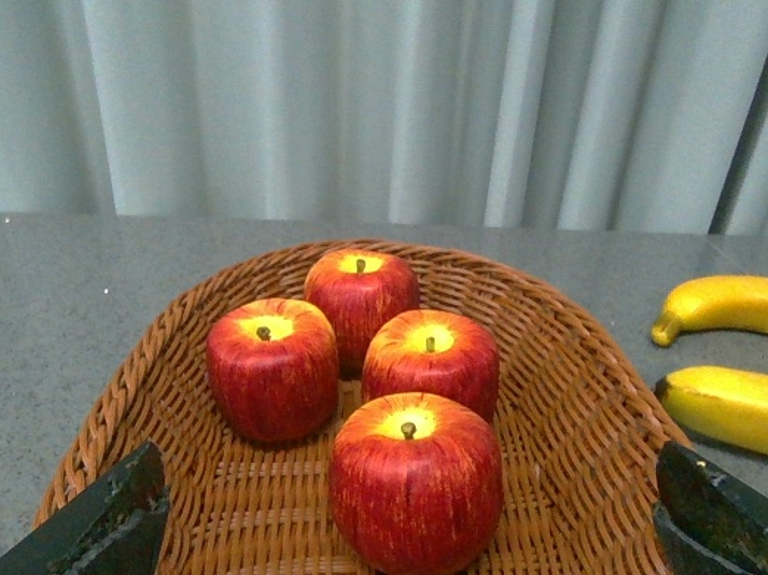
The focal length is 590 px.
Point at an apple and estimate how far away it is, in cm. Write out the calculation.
Location: (417, 478)
Edge pixels: (329, 485), (501, 485)
Size in pixels = 501 - 329 = 172 px
True size ≈ 6.6 cm
Depth = focal length · true size / size in pixels = 590 · 6.6 / 172 = 22.6 cm
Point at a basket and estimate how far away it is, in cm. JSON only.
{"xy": [584, 409], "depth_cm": 28.4}
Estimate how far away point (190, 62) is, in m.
0.598
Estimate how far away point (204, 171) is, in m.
0.657
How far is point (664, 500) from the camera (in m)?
0.092
